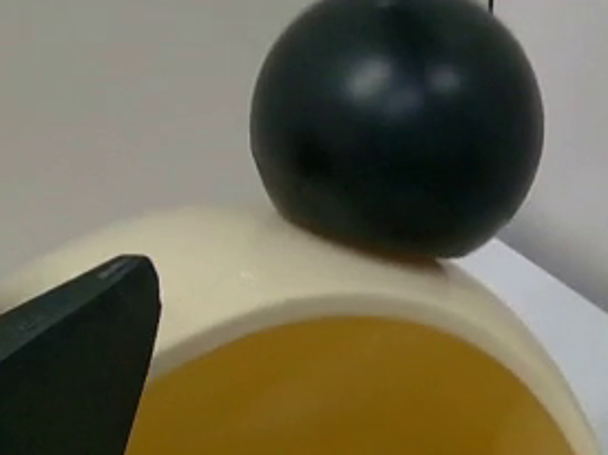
1. Camera distance of pixel <531, 157> in m?
Its depth is about 0.20 meters.
2. camera to pixel <195, 248> distance pls
In m, please.
It's 0.20 meters away.
3. How distant is pixel <438, 274> from pixel <82, 341> in m?
About 0.11 meters, straight-line.
4. What distance is pixel <82, 341> from the camera at in m?
Looks like 0.13 meters.
